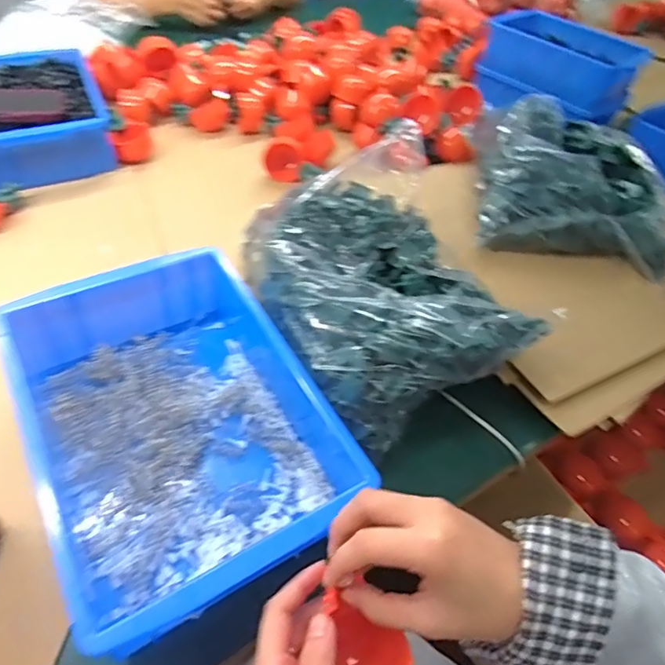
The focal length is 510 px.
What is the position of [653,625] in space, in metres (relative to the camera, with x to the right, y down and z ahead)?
(0.196, 0.179, 0.320)

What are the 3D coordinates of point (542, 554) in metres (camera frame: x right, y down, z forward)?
(0.119, 0.126, 0.296)

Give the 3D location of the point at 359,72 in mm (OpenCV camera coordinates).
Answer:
(47, -460, 893)

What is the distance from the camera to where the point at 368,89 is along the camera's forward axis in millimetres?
840

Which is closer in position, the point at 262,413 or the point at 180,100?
the point at 262,413

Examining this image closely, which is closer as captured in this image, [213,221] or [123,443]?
[123,443]

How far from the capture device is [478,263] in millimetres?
720

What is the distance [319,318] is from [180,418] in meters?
0.151

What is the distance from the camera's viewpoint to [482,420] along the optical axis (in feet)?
1.609

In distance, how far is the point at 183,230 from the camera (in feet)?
2.162

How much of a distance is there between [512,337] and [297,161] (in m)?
0.449

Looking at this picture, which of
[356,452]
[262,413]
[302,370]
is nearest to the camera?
[356,452]

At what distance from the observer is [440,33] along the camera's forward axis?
3.826 feet

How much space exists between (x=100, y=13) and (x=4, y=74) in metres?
0.321

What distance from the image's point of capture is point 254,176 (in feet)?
2.556

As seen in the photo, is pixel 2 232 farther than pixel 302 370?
Yes

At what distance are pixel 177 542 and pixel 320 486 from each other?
0.119 meters

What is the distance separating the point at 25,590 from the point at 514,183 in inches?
25.85

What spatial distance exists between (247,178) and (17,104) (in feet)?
1.122

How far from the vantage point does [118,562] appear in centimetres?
38.3

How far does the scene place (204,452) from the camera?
0.443 meters

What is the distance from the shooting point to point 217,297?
0.546m

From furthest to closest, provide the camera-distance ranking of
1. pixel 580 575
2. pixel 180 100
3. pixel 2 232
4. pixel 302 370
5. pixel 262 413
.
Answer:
pixel 180 100, pixel 2 232, pixel 262 413, pixel 302 370, pixel 580 575
